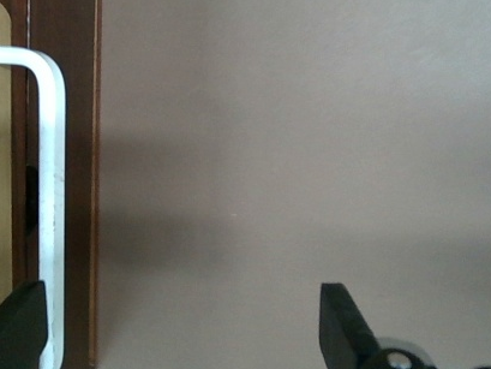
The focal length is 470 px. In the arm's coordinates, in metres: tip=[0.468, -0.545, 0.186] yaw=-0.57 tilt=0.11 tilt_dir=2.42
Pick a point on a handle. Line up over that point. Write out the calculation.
Handle: pixel (47, 200)
Where the gripper would land: (228, 194)
Offset right in the image ≈ -0.068 m
Offset up in the image ≈ 0.030 m
Image right, in the arm's axes = (cos(yaw), sin(yaw)) = (cos(-0.57), sin(-0.57)) = (0.842, -0.540)
Image up, in the arm's axes = (-sin(yaw), cos(yaw)) = (0.540, 0.842)
Move = offset right * image right + offset up * image up = -0.068 * (0.842, -0.540) + 0.030 * (0.540, 0.842) = (-0.041, 0.062) m
New position = tip + move = (0.468, -0.545) + (-0.041, 0.062) = (0.427, -0.483) m
Distance to move = sqrt((-0.041)^2 + 0.062^2) = 0.074 m
Lined up already (within 0.02 m)? 0.074 >= 0.02, so no
